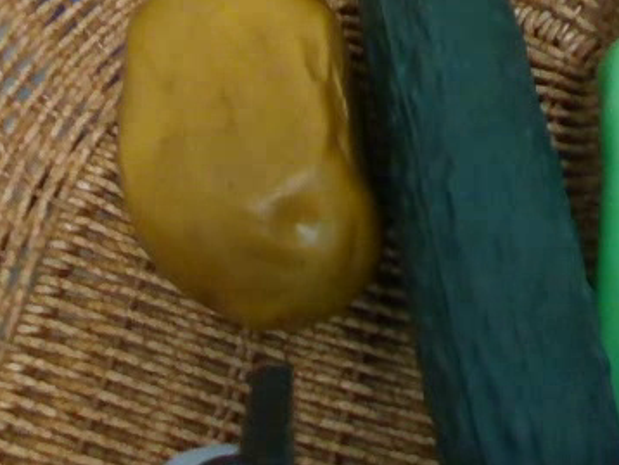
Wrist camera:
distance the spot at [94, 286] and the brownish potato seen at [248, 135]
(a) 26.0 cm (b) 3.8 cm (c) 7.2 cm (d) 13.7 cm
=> (c)
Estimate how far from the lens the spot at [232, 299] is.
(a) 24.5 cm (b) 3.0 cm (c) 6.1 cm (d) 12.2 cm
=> (a)
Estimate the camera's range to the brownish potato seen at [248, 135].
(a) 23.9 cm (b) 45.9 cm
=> (a)
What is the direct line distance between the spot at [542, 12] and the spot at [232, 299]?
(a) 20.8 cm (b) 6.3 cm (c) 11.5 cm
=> (c)
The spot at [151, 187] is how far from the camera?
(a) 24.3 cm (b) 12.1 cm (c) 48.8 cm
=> (a)
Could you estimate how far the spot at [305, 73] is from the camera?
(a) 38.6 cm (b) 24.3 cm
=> (b)
